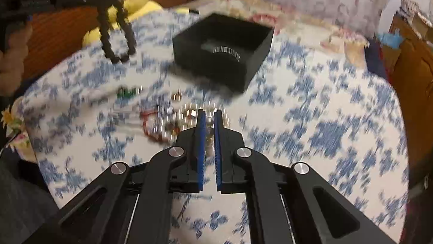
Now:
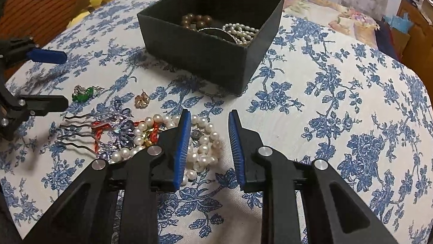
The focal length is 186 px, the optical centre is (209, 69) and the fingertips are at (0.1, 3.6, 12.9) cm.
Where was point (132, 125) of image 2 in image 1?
[172, 112]
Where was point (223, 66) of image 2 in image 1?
[230, 75]
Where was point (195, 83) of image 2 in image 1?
[212, 85]
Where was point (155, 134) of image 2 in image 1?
[190, 118]
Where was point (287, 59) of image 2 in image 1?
[275, 71]
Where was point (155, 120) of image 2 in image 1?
[189, 109]
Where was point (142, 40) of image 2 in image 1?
[172, 55]
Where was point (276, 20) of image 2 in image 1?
[267, 45]
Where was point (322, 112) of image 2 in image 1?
[297, 106]
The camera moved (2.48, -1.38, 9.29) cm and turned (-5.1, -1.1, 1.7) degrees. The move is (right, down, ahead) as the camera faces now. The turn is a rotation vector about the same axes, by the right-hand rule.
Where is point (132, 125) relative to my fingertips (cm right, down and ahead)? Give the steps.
Same point in image 1: (172, 112)
Lens distortion: too large to triangulate
Depth by eye ≈ 14.1 cm
Right of the camera ≈ -6.4 cm
Down from the camera ≈ 4.6 cm
From the fingertips = (right, down, depth) - fingertips = (-6.4, 4.6, 14.1) - (0.1, 3.6, 12.9) = (-6.5, 1.0, 1.2) cm
Would the fingertips close on that exact spot? no
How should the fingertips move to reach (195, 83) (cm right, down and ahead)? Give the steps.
Same point in image 1: (212, 85)
Lens distortion: small
Corrected for the turn = (212, 85) rotated by (5.1, 1.1, -1.7) degrees = (216, 68)
Shift in x = 216 - 195 = 21 px
Pixels from centre = 216 - 209 = 7 px
Depth = (focal length · move right - pixels from centre · move ahead) / shift = (186 · 2.48 - 7 · 9.29) / 21 = (461.28 - 65.03) / 21 = 396.25 / 21 = 18.9 cm
Right of the camera = (x - centre x) · depth / focal length = (195 - 209) · 18.9 / 186 = -1.4 cm
Down from the camera = (y - centre y) · depth / focal length = (83 - 69) · 18.9 / 186 = 1.4 cm
From the fingertips = (right, down, depth) - fingertips = (-1.4, 1.4, 18.9) - (0.1, 3.6, 12.9) = (-1.5, -2.2, 6.0) cm
Would the fingertips close on that exact spot? no
